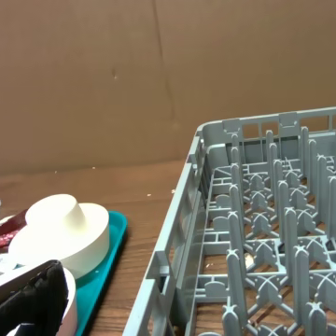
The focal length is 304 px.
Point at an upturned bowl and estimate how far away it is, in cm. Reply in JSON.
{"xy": [63, 237], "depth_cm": 34.0}
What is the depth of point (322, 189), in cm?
40.3
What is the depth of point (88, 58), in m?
0.58
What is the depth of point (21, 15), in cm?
55.6
